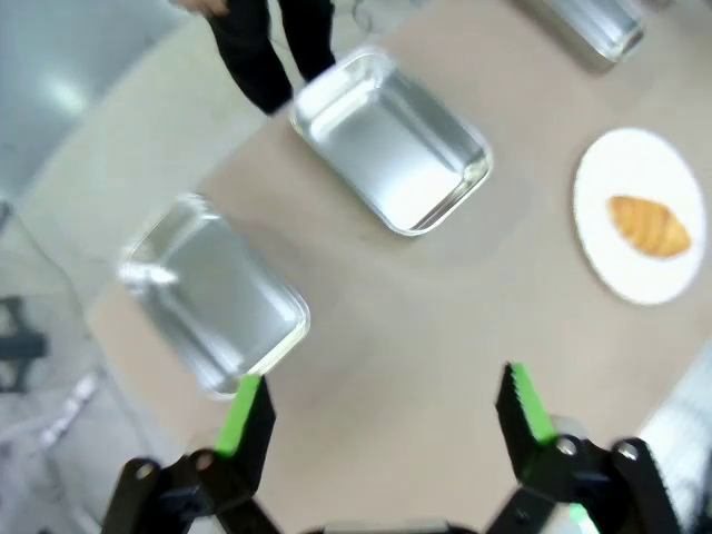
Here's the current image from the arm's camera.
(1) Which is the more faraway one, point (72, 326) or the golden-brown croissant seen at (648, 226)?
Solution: Point (72, 326)
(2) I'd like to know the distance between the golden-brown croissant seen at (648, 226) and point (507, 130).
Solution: ~20.4 cm
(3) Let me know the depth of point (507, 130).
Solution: ~42.9 cm
